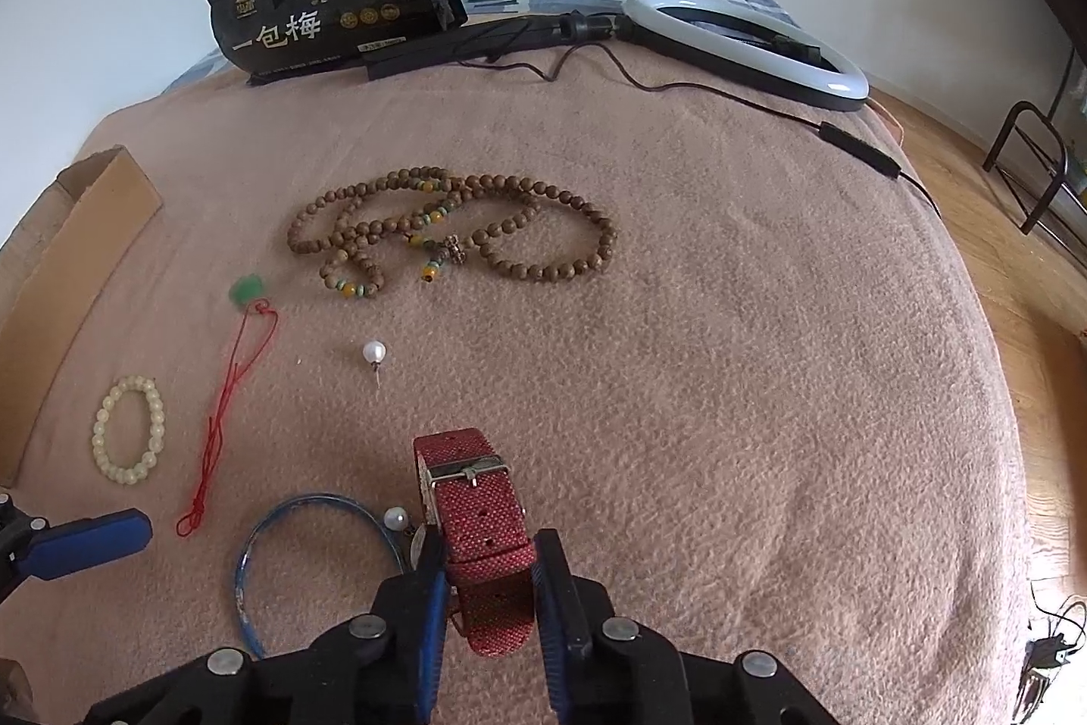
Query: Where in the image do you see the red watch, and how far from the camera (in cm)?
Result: (478, 520), 10.4 centimetres
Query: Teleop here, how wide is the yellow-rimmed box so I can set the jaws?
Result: I can't see the yellow-rimmed box here.
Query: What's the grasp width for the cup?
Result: No cup in view, so I can't say.
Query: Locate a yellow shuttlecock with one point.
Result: I can't find the yellow shuttlecock in this picture.
